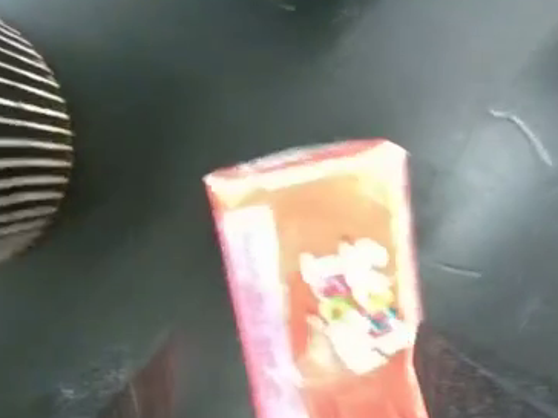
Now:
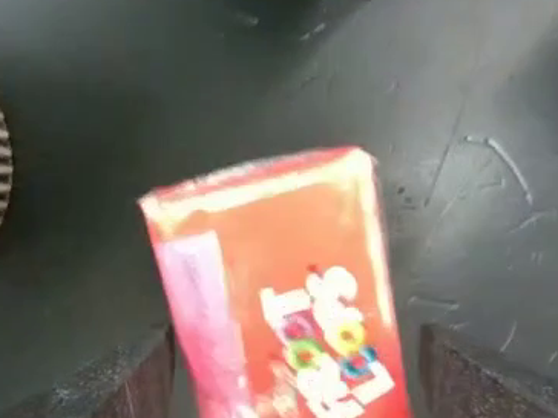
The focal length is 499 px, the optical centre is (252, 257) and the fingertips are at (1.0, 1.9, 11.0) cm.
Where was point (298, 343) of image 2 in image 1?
[332, 300]
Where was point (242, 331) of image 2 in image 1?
[287, 288]
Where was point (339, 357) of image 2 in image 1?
[366, 314]
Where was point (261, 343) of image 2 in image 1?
[301, 299]
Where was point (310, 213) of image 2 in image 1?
[347, 193]
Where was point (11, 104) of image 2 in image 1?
[70, 88]
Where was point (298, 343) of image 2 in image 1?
[332, 300]
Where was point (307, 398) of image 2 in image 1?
[338, 347]
